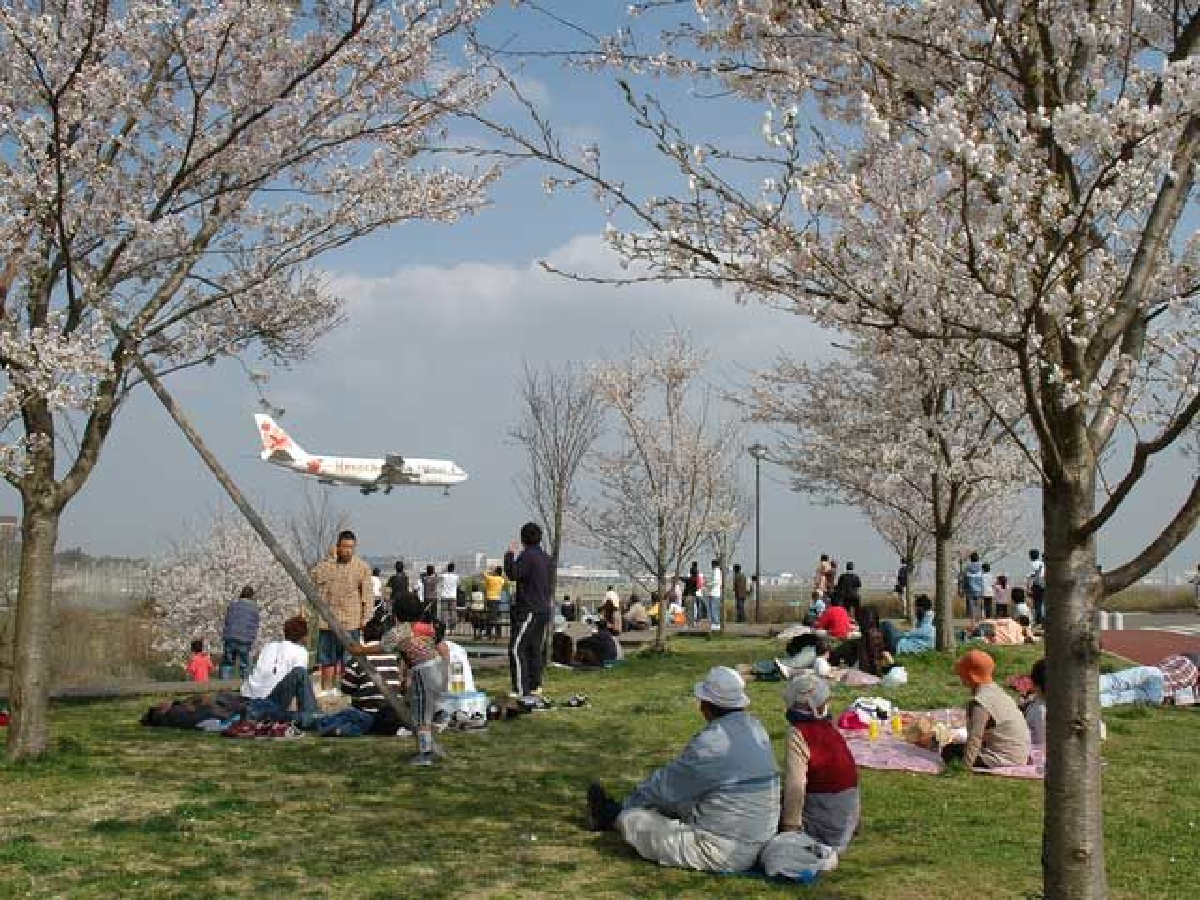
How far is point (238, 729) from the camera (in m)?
9.445
